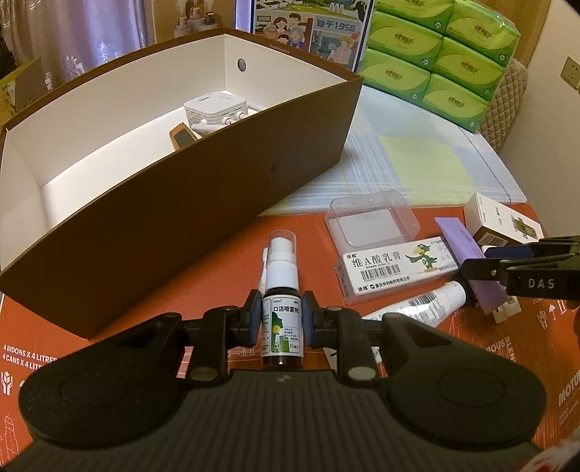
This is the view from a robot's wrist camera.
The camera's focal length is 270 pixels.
Question: Work out how much farther the point at (389, 21) lies from the camera than the point at (105, 121) does. Answer in inches.
Answer: 2.2

Question: Work out how much farther the point at (463, 116) lies from the camera than the brown box at (181, 203) does. Answer in inches.
Answer: 9.4

Question: Work out how much farther the point at (389, 236) lies from the camera than the point at (195, 389) does. Answer in inches.
Answer: 8.3

Question: Work out how much farther the point at (235, 292) lies from the camera than the small brown spray bottle at (281, 290) does. Answer in inches.
Answer: 3.0

Question: Range to the point at (174, 287)? Answer in inches.
Answer: 8.6

Question: dist the small brown spray bottle at (281, 290) to the brown box at (181, 203)? Answer in inches.
Answer: 3.4

Question: what's the real distance the point at (389, 236) to the point at (105, 121)
Answer in inches.
Answer: 15.0

